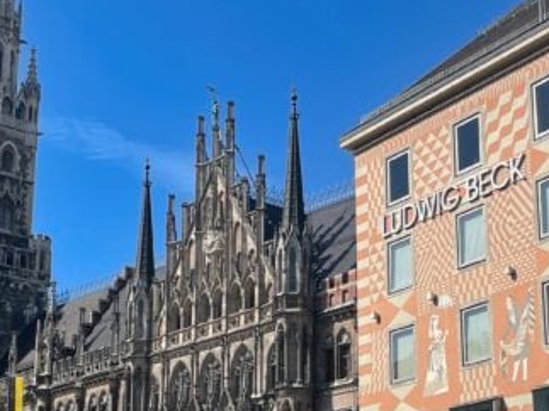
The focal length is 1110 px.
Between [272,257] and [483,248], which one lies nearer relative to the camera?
[483,248]

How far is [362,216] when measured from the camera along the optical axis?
37003 millimetres

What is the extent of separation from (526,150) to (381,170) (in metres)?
6.40

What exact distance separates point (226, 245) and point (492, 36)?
2292 centimetres

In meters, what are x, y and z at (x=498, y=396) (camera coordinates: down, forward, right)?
(5.25, 30.20, 6.18)

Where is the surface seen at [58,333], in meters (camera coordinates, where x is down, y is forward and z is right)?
(8.33, 71.92, -14.02)

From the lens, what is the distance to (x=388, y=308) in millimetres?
34663

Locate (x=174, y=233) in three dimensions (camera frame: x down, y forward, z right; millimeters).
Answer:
(1520, 59651, -5359)

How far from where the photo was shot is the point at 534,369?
29390 mm

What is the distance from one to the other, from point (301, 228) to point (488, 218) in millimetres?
20681

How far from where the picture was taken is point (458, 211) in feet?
109

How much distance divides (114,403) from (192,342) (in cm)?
879

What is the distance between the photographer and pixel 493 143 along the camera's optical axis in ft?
107

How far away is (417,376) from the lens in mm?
32954

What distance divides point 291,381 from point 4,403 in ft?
103

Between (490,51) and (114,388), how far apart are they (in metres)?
36.1

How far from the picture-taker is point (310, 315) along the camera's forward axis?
1980 inches

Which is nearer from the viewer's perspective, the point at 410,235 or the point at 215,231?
the point at 410,235

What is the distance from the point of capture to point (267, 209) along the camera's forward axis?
189 feet

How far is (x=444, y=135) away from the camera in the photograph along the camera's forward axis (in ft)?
114

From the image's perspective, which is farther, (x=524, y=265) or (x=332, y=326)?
(x=332, y=326)
